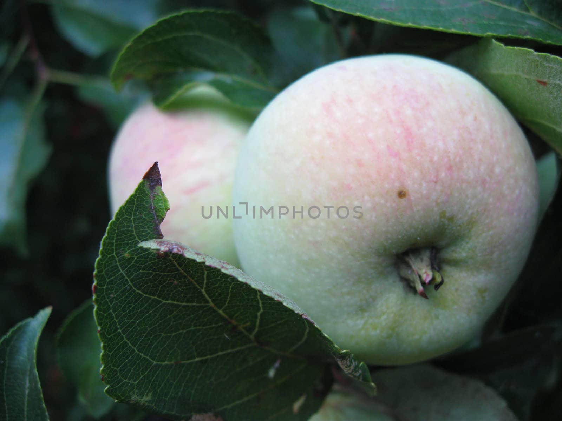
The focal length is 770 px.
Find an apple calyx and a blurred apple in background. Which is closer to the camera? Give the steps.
Apple calyx: at (420, 269), depth ≈ 17.9 cm
Blurred apple in background: at (185, 165), depth ≈ 21.4 cm
Comparison: 17.9 < 21.4
Closer: apple calyx
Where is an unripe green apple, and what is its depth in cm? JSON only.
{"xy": [401, 196], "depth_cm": 16.9}
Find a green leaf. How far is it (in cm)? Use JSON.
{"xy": [201, 57], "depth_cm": 22.0}
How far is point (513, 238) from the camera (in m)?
0.180
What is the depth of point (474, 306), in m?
0.186
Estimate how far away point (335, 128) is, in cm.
17.5
